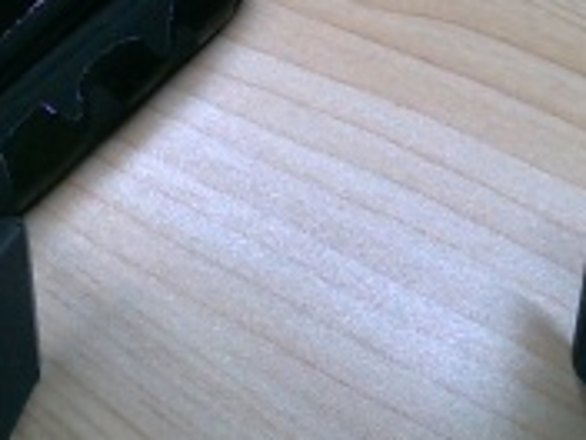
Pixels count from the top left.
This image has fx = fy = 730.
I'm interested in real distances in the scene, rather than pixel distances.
Straight-line distance, the spot at (111,5) to the spot at (377,201): 58 millimetres.
From the lens, the spot at (517,275) is about 119 millimetres away.
The spot at (218,215) sits 118 millimetres from the camera.
